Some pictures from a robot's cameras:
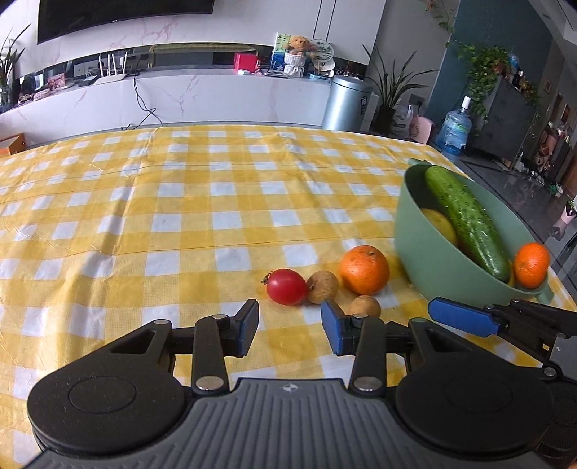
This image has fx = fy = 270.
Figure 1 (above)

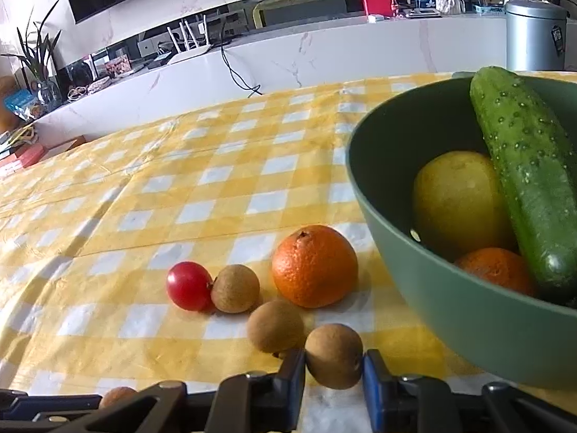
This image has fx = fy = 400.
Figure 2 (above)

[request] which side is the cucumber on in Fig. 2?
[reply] Right
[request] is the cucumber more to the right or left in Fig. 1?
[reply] Right
